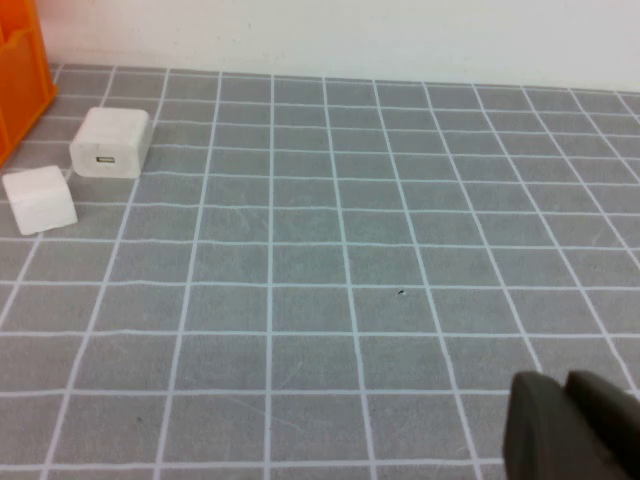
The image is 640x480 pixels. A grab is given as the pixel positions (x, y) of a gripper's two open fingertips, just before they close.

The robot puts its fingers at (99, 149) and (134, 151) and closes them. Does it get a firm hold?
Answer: No

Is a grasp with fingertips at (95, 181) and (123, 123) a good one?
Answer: Yes

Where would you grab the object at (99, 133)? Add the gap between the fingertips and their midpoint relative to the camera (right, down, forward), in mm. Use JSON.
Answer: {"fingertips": [[66, 140], [171, 148]], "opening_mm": 75, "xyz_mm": [-145, -79, 445]}

